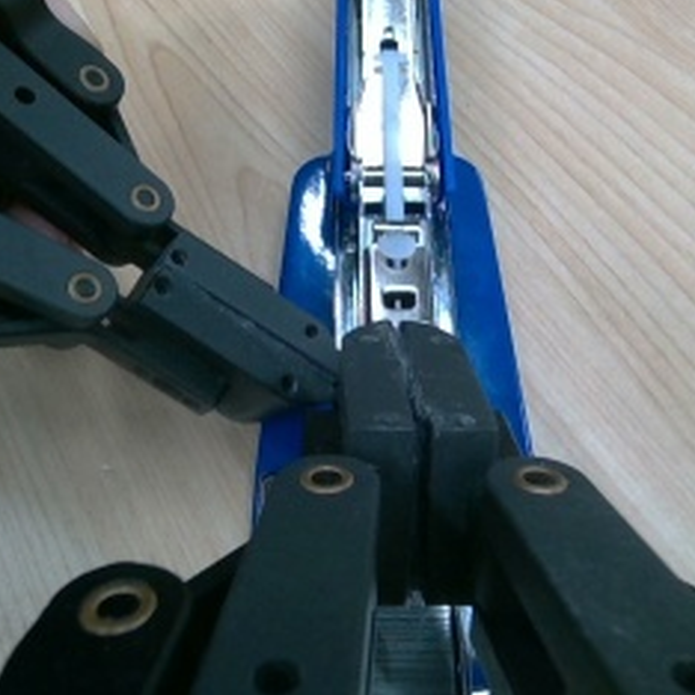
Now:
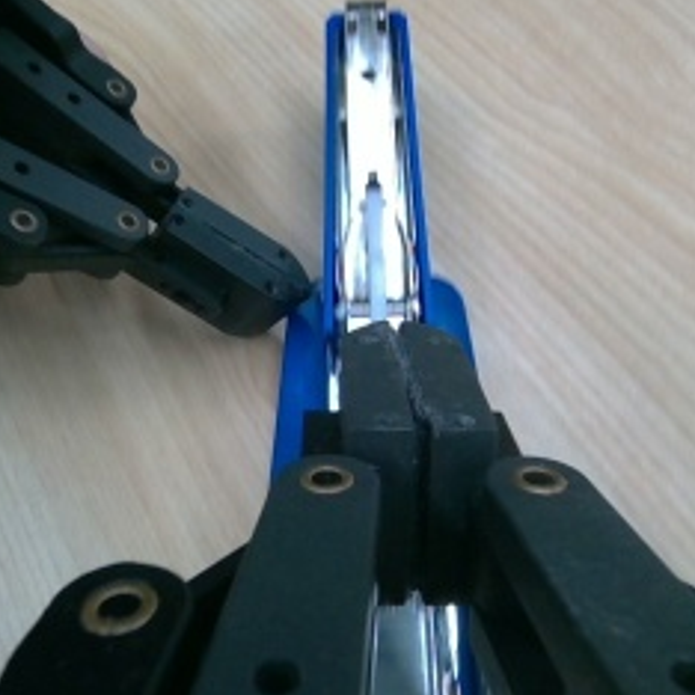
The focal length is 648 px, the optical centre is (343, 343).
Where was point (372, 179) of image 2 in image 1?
[388, 37]
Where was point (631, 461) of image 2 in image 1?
[657, 354]
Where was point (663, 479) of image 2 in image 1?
[692, 373]
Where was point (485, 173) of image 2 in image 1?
[507, 56]
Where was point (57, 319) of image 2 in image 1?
hidden
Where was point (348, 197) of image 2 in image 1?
[360, 57]
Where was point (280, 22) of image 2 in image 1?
out of view
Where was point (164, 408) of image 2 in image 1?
hidden
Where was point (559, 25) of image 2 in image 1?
out of view
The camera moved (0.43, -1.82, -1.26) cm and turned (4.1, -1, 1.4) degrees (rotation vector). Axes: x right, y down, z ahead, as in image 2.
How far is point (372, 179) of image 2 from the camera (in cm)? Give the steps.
Match in image 1: (388, 37)
Lens distortion: small
Corrected for the turn = (388, 37) rotated by (-4.1, 1, -1.4) degrees = (391, 91)
Disparity in y = 91 - 179 = -88 px
Pixels from centre = 91 - 343 = -252 px
Depth = (focal length * move down - pixels from centre * move ahead) / disparity = (648 * (-1.82) - (-252) * (-1.26)) / (-88) = (-1179.36 - 317.52) / (-88) = -1496.88 / (-88) = 17.0 cm
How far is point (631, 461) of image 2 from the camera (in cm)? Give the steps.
Match in image 1: (657, 354)
Lens distortion: small
Corrected for the turn = (657, 354) rotated by (-4.1, 1, -1.4) degrees = (673, 393)
Disparity in y = 393 - 461 = -68 px
Pixels from centre = 393 - 343 = 50 px
Depth = (focal length * move down - pixels from centre * move ahead) / disparity = (648 * (-1.82) - 50 * (-1.26)) / (-68) = (-1179.36 - (-63)) / (-68) = -1116.36 / (-68) = 16.4 cm
